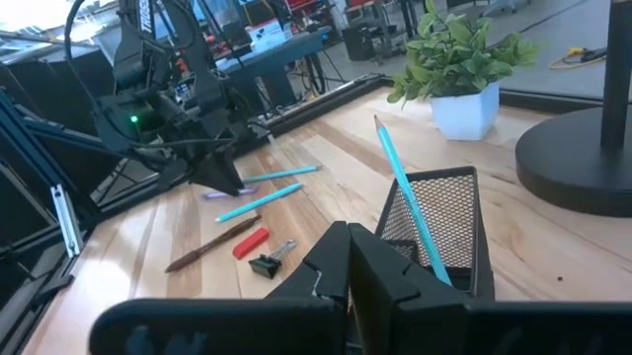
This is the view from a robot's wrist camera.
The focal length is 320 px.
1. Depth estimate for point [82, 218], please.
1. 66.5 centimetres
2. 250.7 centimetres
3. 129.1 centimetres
1
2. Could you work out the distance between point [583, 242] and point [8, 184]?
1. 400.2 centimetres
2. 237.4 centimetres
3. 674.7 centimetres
1
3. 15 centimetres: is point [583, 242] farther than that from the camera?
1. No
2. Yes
2
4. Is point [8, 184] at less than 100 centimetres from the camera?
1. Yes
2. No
2
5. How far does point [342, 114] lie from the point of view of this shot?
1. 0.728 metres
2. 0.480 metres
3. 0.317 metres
1
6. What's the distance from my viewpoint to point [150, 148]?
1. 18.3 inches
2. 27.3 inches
1
